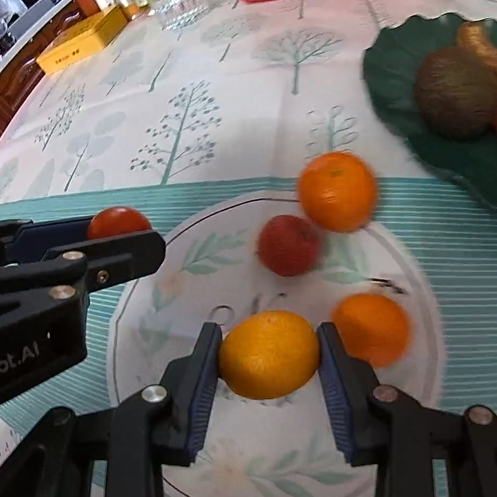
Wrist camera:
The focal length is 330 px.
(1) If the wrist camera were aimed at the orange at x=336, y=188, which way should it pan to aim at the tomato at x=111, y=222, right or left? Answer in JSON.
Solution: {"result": "left"}
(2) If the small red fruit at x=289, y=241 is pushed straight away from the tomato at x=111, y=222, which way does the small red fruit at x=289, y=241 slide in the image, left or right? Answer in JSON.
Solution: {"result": "right"}
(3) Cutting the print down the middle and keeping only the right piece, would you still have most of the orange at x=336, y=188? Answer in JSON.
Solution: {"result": "yes"}
